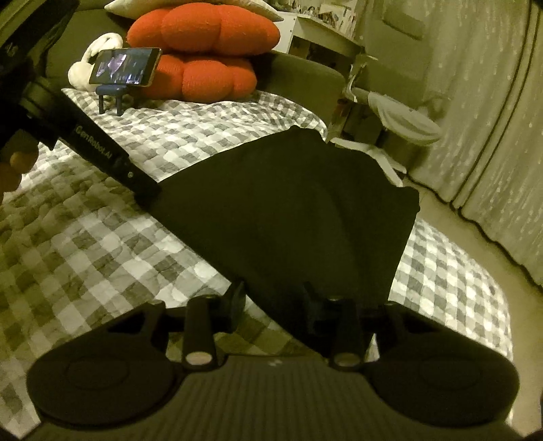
The depth of the surface at (x=121, y=190) is 8.2 inches.
From the lens, the surface at (x=281, y=362) is about 2.1 inches away.
The distance from the camera to the surface at (x=379, y=108) is 40.4 inches.
Comparing the surface at (x=474, y=323) with the surface at (x=456, y=239), the nearer to the camera is the surface at (x=474, y=323).
Taking depth into account, the surface at (x=251, y=158) and the surface at (x=121, y=190) are 5.7 inches apart.
The camera's distance to the surface at (x=251, y=158) comes out to 10.8 inches.
In camera coordinates, the surface at (x=363, y=133) has a depth of 55.5 inches.
